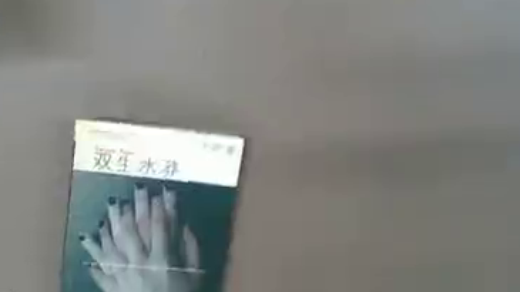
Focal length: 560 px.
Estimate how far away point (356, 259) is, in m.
0.58
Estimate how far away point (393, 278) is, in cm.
58.1
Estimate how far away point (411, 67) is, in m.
0.54
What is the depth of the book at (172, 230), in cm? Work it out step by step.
Physical size ≈ 16.8 cm
Opposite edges: (65, 219), (231, 236)
Size in pixels = sqrt((231 - 65)^2 + (236 - 219)^2) = 167 px
Distance from the camera = focal length * physical size / size in pixels = 560 * 16.8 / 167 = 56.3 cm
